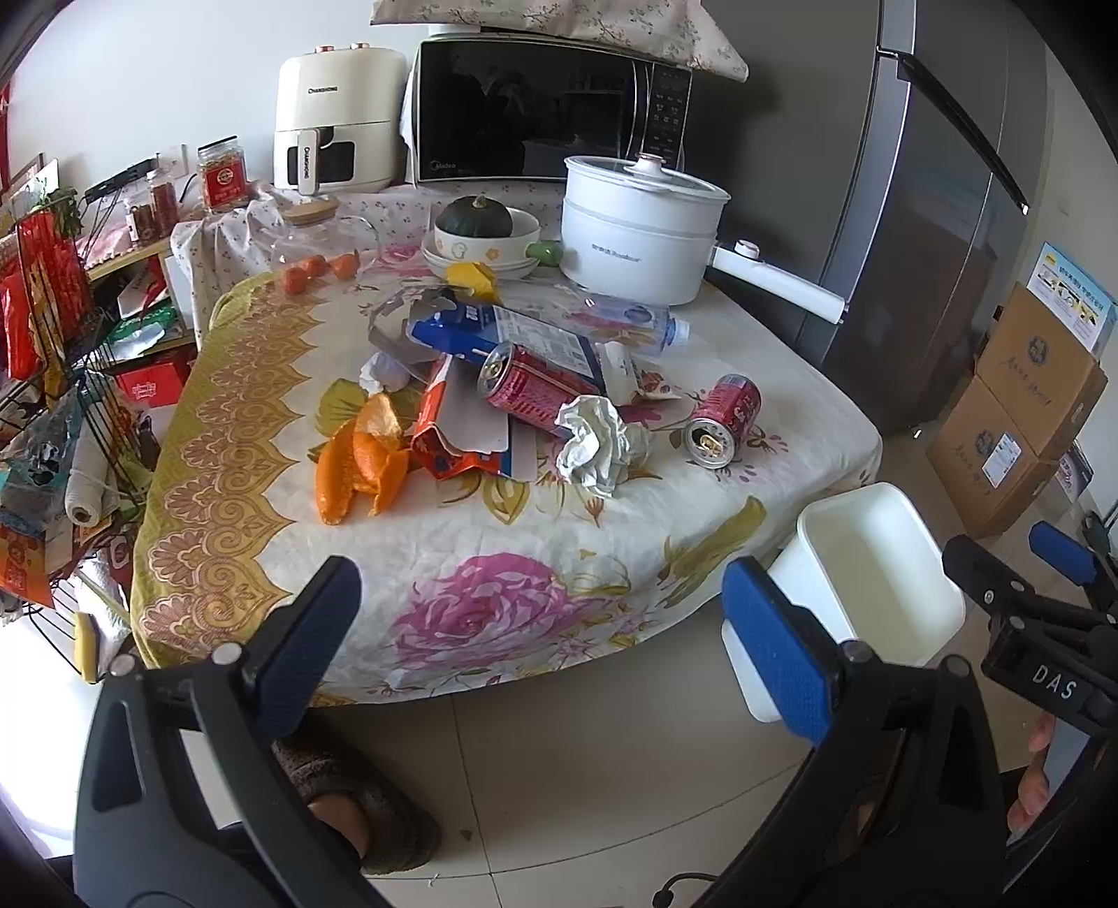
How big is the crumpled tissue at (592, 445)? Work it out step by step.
Actual size ≈ 5.9 cm
Edges: (565, 479), (619, 413)
Apparent size = √((619 − 565)² + (479 − 413)²) = 85 px
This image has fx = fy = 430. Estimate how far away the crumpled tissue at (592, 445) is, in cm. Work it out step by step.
Distance from the camera = focal length × actual size ÷ apparent size = 430 × 5.9 ÷ 85 = 29.8 cm
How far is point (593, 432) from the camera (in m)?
0.298
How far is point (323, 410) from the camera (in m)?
0.358
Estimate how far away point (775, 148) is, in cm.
55.9
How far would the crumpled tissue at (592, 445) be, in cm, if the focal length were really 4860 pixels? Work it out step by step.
Distance from the camera = focal length × actual size ÷ apparent size = 4860 × 5.9 ÷ 85 = 337.3 cm
